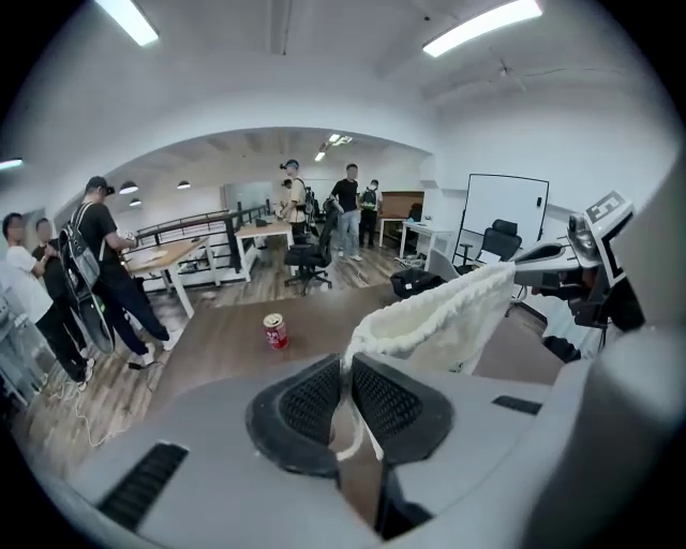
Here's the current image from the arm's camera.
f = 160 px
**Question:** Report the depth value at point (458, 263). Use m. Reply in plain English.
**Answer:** Maybe 2.60 metres.

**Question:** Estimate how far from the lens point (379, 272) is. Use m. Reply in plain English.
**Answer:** I'd estimate 2.64 metres.

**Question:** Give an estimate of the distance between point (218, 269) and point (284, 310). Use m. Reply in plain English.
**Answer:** My estimate is 2.65 metres.

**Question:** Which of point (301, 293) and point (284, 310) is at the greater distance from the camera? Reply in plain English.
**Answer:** Point (301, 293) lies farther out.

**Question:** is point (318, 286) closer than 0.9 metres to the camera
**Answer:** No

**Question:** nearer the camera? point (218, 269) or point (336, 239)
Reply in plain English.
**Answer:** Should be point (218, 269).

